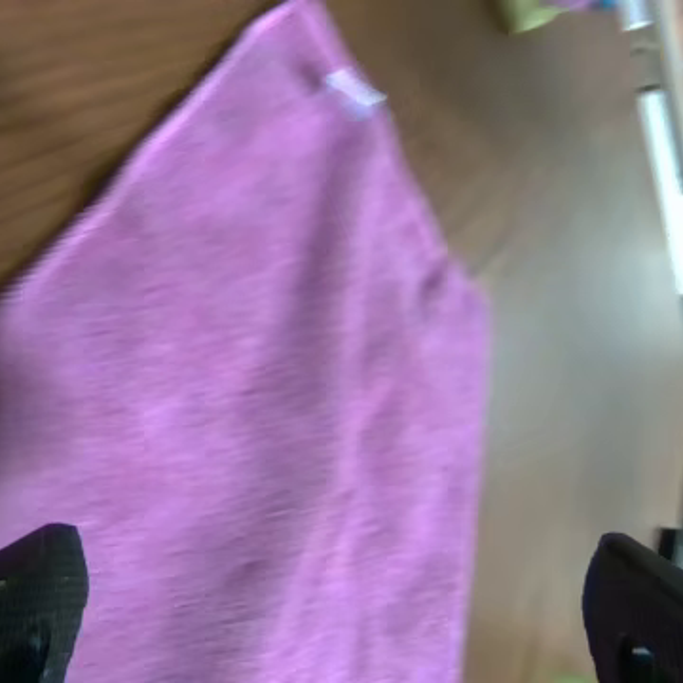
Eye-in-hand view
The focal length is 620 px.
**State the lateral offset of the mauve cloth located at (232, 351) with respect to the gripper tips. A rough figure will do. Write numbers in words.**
left: three centimetres

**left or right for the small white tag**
right

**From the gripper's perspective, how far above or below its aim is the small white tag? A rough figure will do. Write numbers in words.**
up: five centimetres

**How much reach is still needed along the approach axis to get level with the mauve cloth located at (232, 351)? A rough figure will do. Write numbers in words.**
eleven centimetres

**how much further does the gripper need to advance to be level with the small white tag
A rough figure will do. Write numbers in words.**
twenty-one centimetres

